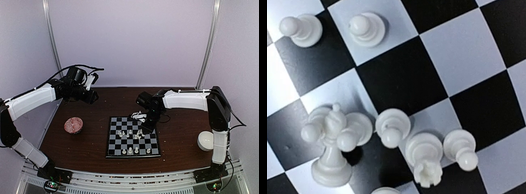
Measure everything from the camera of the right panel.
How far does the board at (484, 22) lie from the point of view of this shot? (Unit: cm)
about 10.4 cm
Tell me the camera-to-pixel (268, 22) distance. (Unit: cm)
about 10.8 cm
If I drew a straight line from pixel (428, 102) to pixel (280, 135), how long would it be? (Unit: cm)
about 7.8 cm
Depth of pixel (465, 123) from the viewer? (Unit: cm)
about 11.2 cm
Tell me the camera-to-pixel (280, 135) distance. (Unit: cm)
about 11.7 cm
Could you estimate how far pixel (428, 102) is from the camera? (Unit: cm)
about 11.1 cm
